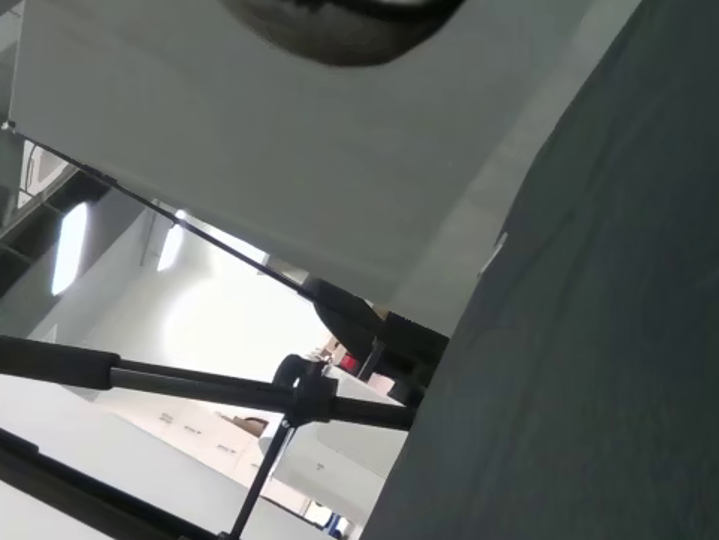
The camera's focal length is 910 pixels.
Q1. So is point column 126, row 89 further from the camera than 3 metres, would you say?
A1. no

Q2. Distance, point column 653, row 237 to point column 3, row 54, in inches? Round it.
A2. approx 245 inches

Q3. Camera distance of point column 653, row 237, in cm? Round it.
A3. Its depth is about 32 centimetres.

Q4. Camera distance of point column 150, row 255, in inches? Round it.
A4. Maybe 299 inches.

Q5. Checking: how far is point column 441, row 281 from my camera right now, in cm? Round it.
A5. The camera is 190 centimetres from point column 441, row 281.

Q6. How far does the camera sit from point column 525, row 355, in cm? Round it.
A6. Roughly 42 centimetres from the viewpoint.

